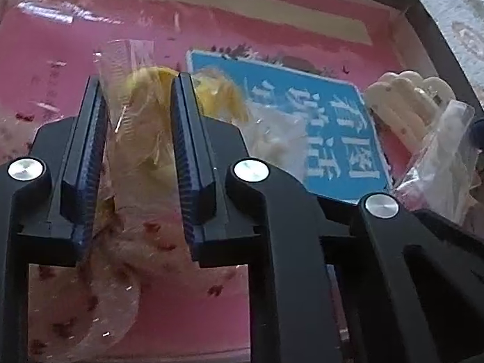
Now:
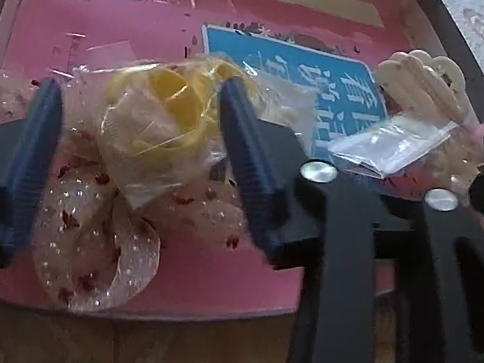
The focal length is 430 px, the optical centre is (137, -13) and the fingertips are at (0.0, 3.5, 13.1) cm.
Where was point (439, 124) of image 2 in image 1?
[430, 147]
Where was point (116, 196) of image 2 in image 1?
[96, 240]
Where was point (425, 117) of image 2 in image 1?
[416, 140]
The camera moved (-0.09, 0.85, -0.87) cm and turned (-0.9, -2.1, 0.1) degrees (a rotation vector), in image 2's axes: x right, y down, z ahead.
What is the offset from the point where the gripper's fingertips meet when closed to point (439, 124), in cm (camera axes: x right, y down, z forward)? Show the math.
In image 1: (430, 147)
Lens distortion: too large to triangulate
Depth ~ 19.4 cm
Right of the camera ~ 17.4 cm
Down from the camera ~ 7.9 cm
From the fingertips = (right, down, depth) - fingertips = (17.4, 7.9, 19.4) - (0.0, 3.5, 13.1) = (17.4, 4.4, 6.3) cm
Would closing now pinch that exact spot? no
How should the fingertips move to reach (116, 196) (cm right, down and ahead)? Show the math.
In image 1: (96, 240)
Lens distortion: too large to triangulate
Depth ~ 11.9 cm
Right of the camera ~ -0.6 cm
Down from the camera ~ 6.3 cm
From the fingertips = (right, down, depth) - fingertips = (-0.6, 6.3, 11.9) - (0.0, 3.5, 13.1) = (-0.6, 2.8, -1.2) cm
Would closing now pinch that exact spot? no
